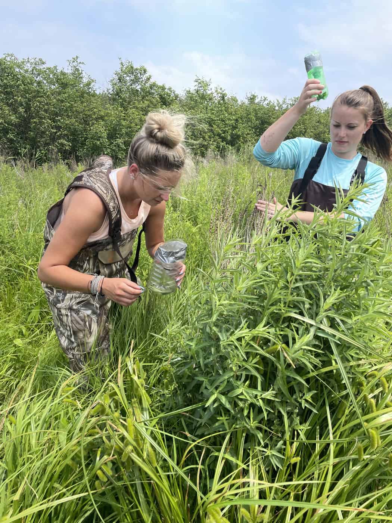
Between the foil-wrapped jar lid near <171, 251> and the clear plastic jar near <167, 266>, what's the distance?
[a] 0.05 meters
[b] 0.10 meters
a

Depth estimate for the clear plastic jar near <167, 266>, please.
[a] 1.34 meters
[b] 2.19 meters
a

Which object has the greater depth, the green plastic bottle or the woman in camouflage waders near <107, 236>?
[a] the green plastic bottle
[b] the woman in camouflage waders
a

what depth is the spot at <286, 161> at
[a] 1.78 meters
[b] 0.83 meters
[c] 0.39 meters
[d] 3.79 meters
a

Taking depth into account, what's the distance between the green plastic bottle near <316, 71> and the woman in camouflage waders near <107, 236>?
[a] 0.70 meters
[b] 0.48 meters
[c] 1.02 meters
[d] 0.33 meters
c

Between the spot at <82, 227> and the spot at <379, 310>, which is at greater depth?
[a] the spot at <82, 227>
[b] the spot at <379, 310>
a

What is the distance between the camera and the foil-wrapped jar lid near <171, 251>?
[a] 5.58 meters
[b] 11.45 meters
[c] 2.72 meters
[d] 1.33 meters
d

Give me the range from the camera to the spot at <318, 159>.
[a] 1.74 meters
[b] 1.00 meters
a

